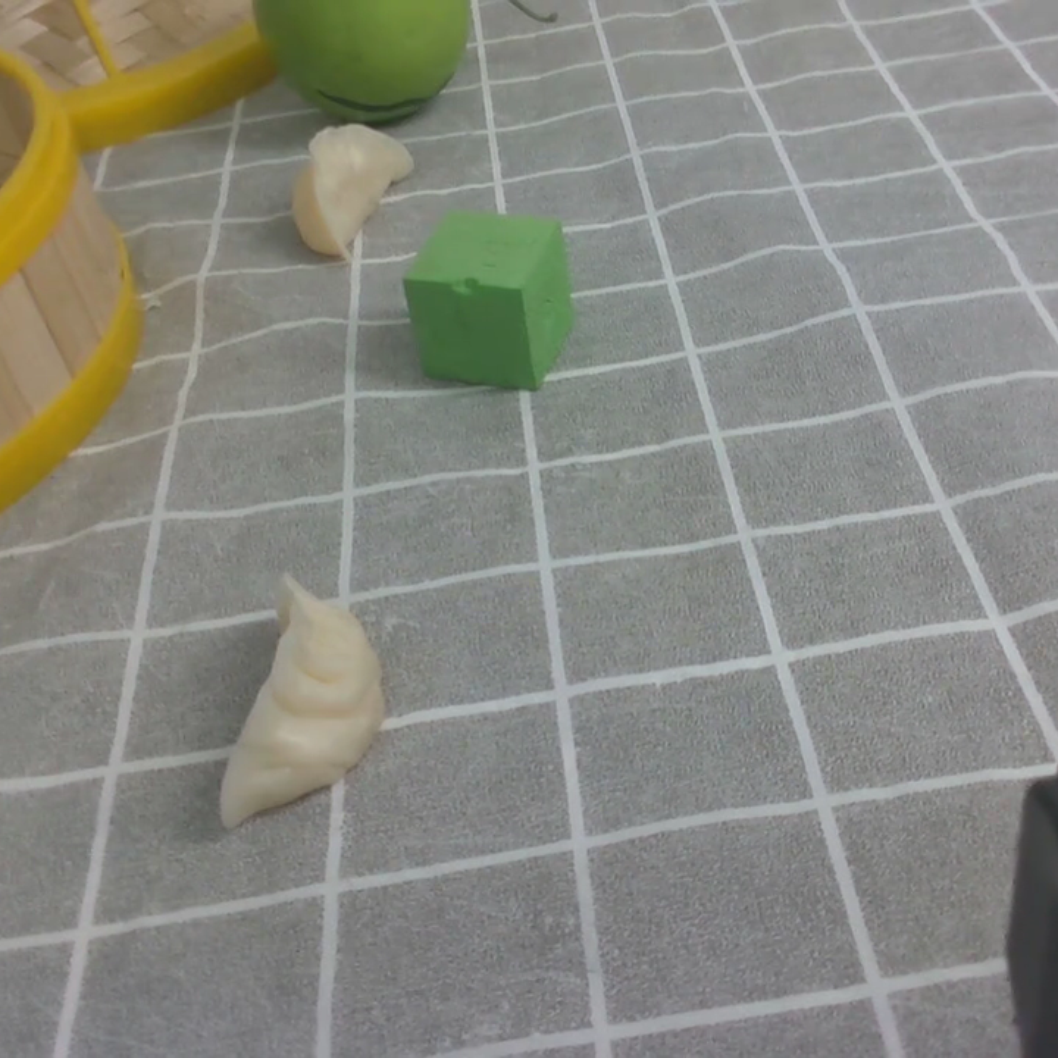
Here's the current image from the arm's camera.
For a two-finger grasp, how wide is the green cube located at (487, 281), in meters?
0.045 meters
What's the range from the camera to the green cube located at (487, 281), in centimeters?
34.6 centimeters
